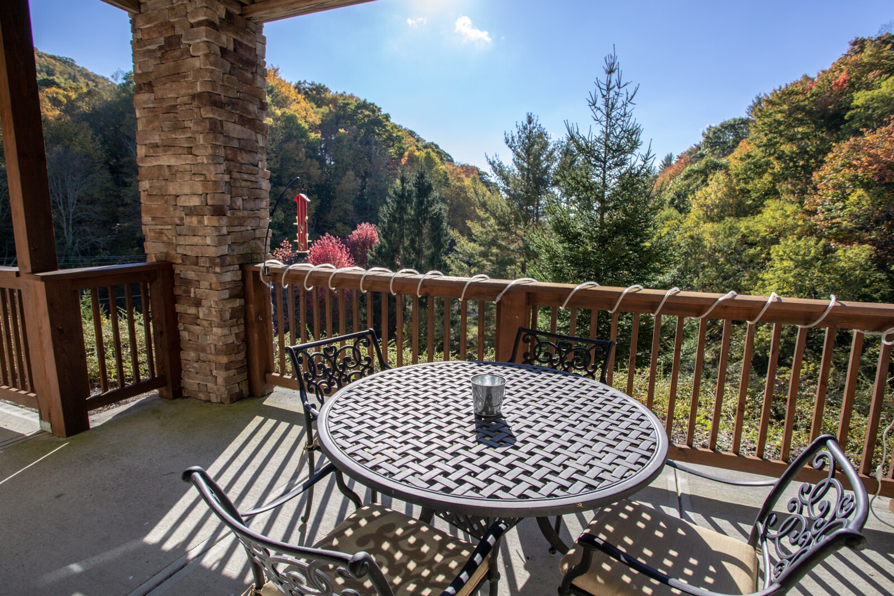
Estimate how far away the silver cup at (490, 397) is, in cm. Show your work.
Endpoints: (488, 373), (488, 416)
Actual size ~ 12.7 cm
Apparent size = 416 - 373 = 43 px
Focal length ~ 460 px
Distance = focal length * actual size / apparent size = 460 * 12.7 / 43 = 135.9 cm
